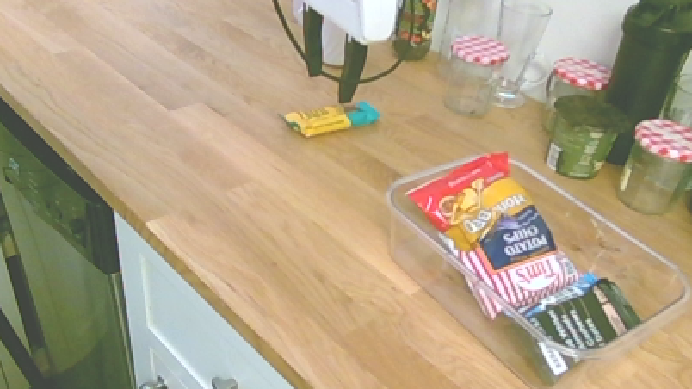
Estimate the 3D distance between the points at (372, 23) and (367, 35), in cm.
1.4
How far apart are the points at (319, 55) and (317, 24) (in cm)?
4.3
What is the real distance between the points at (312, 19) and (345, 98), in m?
0.113
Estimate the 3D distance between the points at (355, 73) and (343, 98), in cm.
3.8
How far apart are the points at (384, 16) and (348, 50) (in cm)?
7.4
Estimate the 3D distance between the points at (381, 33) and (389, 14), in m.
0.022
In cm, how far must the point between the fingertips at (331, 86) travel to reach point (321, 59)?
4.6
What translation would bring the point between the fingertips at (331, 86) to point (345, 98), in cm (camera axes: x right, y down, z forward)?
1.8, 2.3, -3.8
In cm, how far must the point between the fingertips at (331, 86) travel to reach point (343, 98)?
4.8
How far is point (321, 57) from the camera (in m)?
0.898
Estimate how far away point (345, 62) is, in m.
0.813
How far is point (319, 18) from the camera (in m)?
0.863
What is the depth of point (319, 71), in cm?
90.9
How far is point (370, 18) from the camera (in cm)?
73.4
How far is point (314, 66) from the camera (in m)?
0.901
